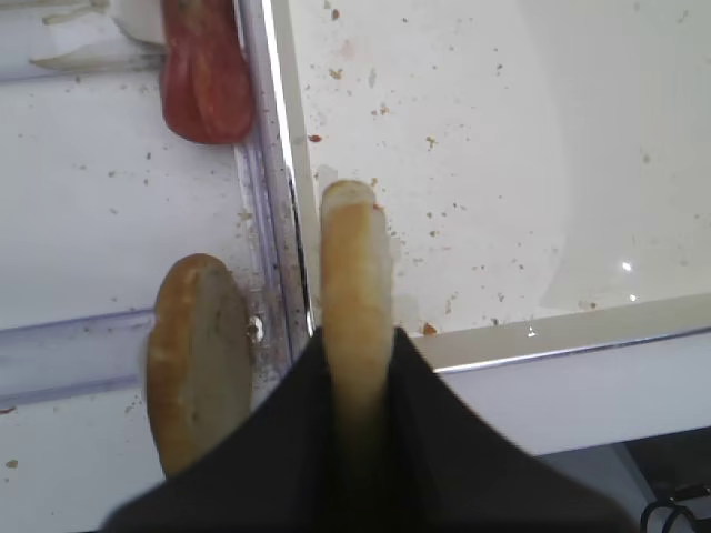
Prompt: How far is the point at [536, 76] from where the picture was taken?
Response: 25.3 cm

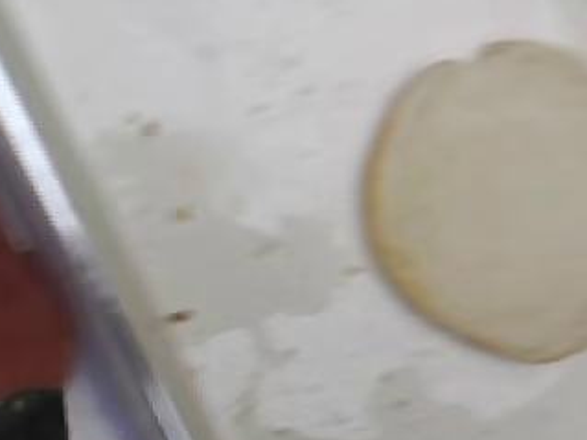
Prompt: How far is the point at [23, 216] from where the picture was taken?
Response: 22.9 cm

